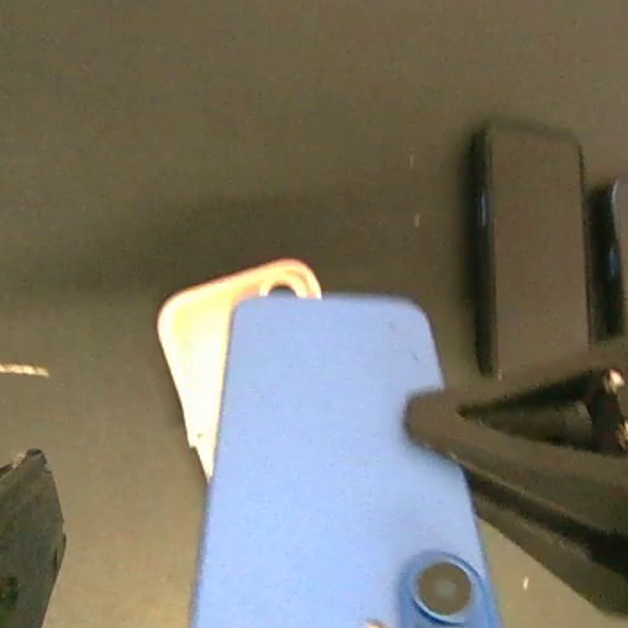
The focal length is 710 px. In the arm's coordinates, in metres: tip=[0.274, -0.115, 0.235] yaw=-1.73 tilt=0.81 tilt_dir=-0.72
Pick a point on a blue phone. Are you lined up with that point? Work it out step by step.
Blue phone: at (341, 566)
Going straight down, the gripper lands at: (110, 439)
Gap right in the image ≈ 0.032 m
Gap up in the image ≈ -0.024 m
Image right, in the arm's axes = (cos(yaw), sin(yaw)) = (cos(-1.73), sin(-1.73)) = (-0.159, -0.987)
Image up, in the arm's axes = (-sin(yaw), cos(yaw)) = (0.987, -0.159)
Move = gap right · image right + gap up · image up = 0.032 · (-0.159, -0.987) + (-0.024) · (0.987, -0.159) = (-0.029, -0.028) m
Goal = tip + move = (0.274, -0.115) + (-0.029, -0.028) = (0.245, -0.143) m
Length of the move = √((-0.029)² + (-0.028)²) = 0.040 m
Lined up (within 0.02 m)? 0.040 ≥ 0.02, so no
